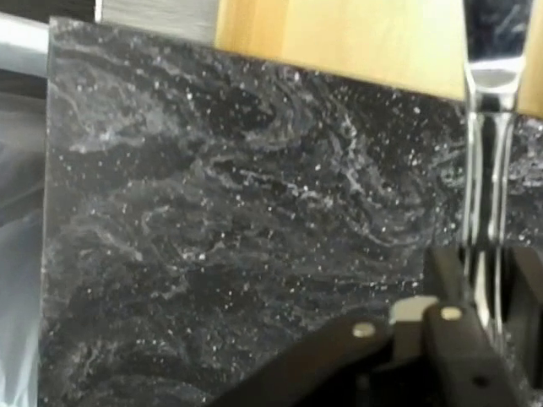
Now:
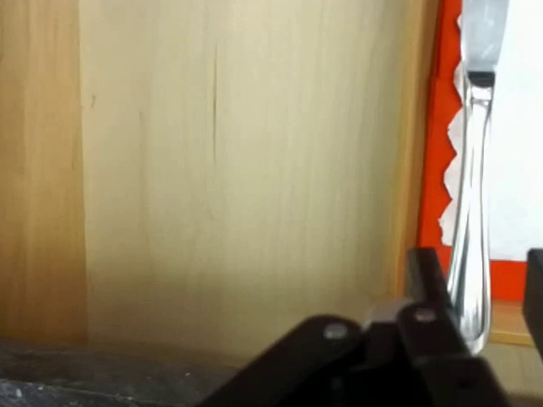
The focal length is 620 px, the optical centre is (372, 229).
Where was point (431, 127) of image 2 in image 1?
out of view
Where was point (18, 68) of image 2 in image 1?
out of view
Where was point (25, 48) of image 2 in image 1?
out of view
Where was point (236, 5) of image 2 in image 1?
out of view
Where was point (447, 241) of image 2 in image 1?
out of view
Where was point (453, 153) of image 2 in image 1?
out of view
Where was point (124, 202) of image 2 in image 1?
out of view
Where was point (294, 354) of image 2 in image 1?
on the gripper
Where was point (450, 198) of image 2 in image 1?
out of view
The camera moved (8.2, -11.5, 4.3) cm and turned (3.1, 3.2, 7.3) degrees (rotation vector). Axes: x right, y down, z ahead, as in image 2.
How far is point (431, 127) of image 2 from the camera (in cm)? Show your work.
In image 1: out of view, so can't triangulate
Depth by eye ≈ 33.6 cm
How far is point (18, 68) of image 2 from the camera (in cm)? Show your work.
In image 1: out of view, so can't triangulate
Depth by eye ≈ 32.5 cm
